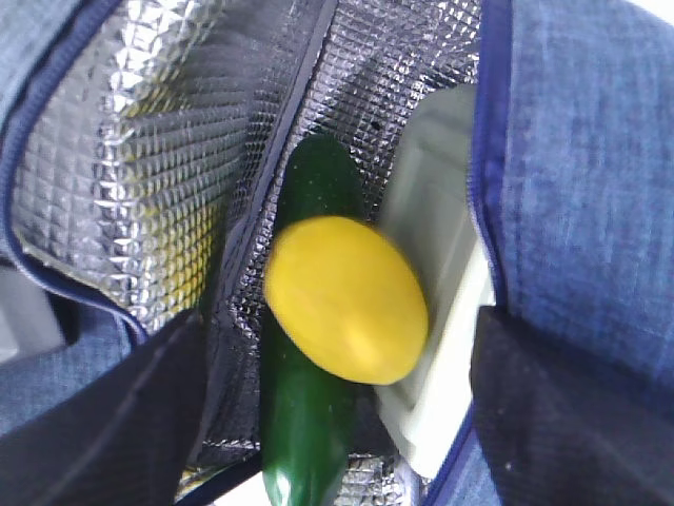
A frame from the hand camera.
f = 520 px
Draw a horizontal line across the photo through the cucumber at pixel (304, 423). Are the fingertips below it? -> No.
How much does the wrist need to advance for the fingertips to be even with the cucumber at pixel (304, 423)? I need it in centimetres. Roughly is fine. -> Approximately 4 centimetres.
